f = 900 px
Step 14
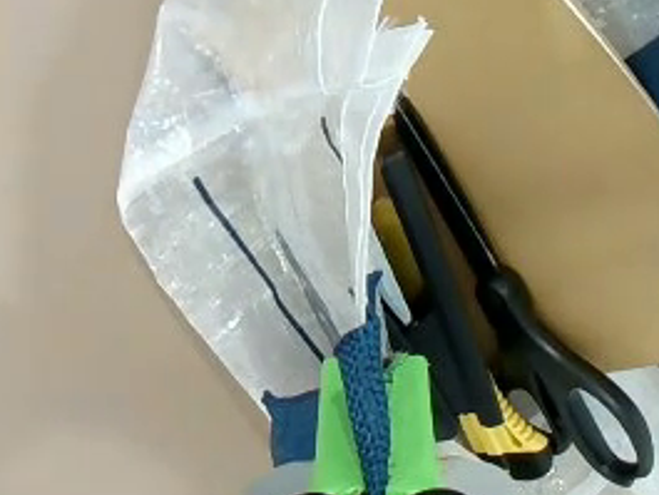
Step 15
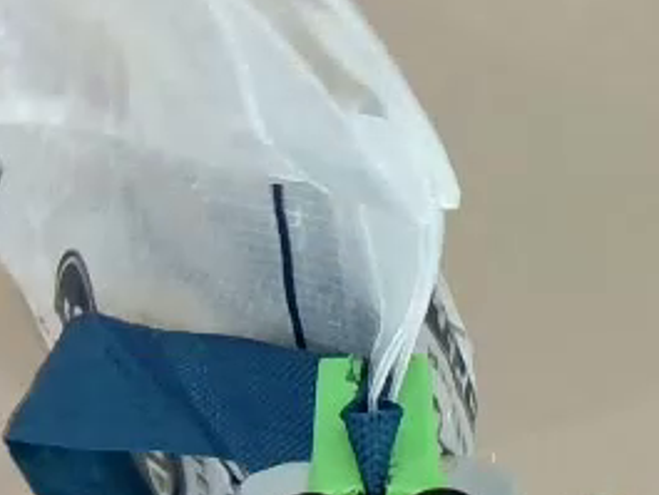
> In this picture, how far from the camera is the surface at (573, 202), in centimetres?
48 centimeters
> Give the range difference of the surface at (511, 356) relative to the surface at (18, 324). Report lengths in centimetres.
7 centimeters
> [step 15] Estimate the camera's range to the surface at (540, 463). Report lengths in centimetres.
51 centimeters
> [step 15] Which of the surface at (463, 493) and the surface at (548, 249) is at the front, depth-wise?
The surface at (463, 493)
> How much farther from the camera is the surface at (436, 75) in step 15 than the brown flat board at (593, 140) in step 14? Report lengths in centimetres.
19 centimeters
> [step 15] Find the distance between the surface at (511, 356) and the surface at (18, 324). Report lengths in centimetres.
26 centimeters
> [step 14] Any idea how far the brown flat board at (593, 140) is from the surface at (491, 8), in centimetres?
5 centimeters
